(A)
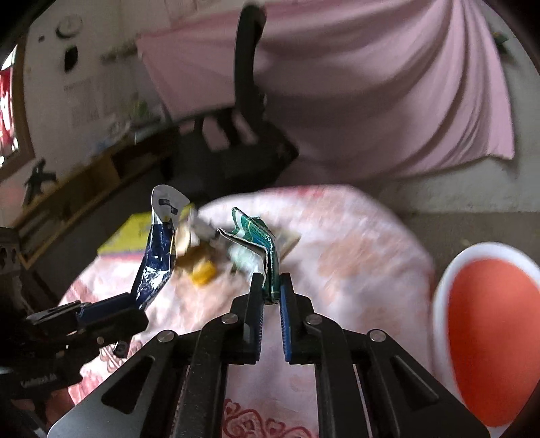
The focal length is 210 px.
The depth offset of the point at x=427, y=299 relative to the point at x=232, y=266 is -0.084 m.
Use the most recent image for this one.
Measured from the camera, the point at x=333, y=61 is 0.639 m away.
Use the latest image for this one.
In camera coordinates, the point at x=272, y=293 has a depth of 0.104 m.
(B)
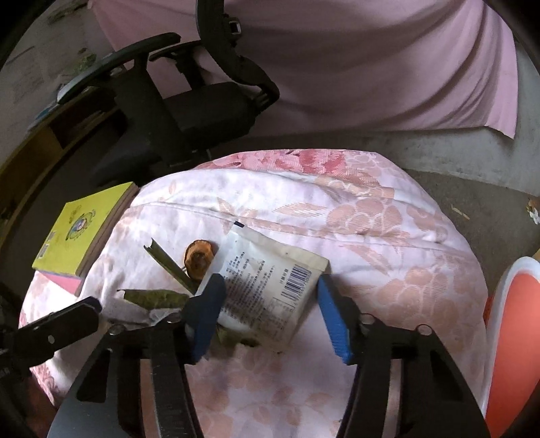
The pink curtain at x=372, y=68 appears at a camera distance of 0.523 m.
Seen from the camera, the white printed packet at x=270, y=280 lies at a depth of 0.114 m.
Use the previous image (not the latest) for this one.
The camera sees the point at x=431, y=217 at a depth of 0.905 m.
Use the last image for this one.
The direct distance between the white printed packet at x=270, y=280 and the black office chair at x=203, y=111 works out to 0.430 m.
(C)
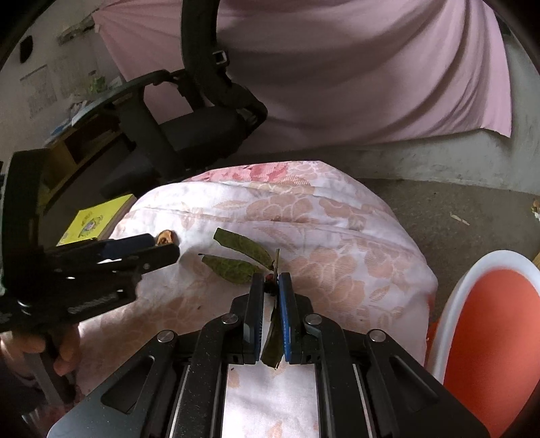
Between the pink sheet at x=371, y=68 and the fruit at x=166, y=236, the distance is 0.858 m.
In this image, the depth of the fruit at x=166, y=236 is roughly 0.180 m.
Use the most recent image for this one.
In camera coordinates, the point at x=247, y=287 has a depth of 0.142 m.
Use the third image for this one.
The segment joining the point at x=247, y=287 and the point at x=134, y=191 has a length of 0.451 m.
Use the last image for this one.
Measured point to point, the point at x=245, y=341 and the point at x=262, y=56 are 0.847 m apart.
